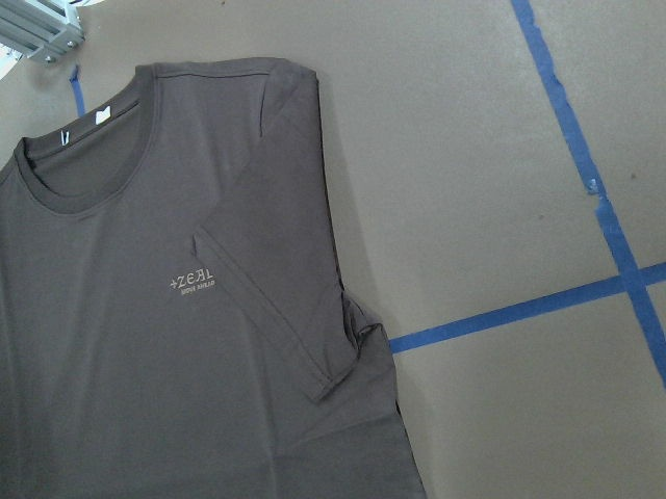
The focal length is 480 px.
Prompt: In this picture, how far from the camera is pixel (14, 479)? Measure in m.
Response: Roughly 0.466 m

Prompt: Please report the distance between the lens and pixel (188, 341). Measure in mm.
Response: Roughly 399 mm

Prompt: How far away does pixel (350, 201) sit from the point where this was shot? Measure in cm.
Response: Roughly 35.6 cm

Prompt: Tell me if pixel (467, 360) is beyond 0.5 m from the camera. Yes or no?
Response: No

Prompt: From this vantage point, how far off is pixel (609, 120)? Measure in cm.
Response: Roughly 29.1 cm

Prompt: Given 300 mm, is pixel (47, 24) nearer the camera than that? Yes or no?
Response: No

